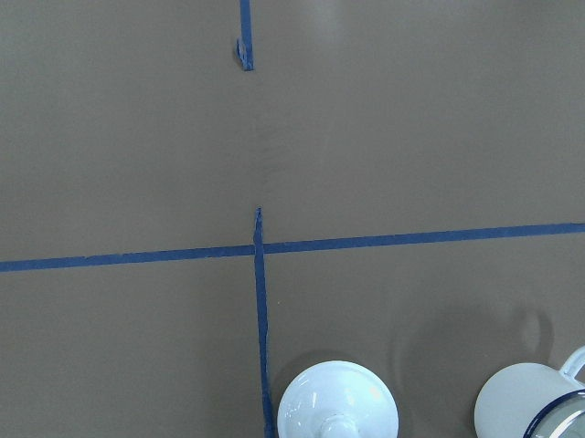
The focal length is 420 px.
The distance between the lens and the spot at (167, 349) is 40.1 cm.
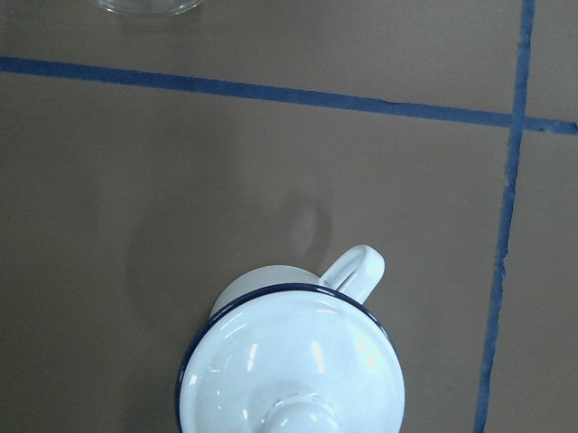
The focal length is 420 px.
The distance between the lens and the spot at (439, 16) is 29.6 cm.
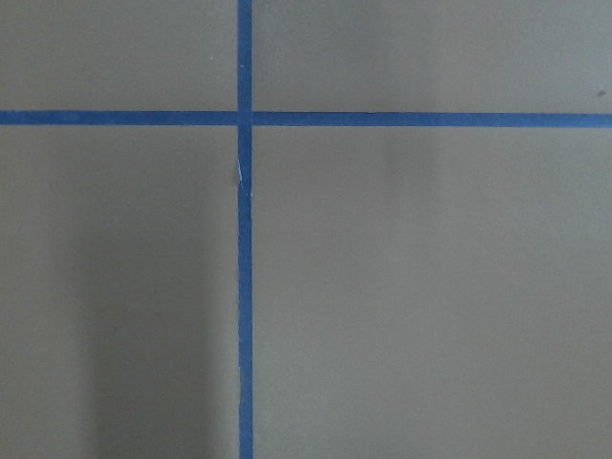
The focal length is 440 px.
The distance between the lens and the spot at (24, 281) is 30.8 cm.
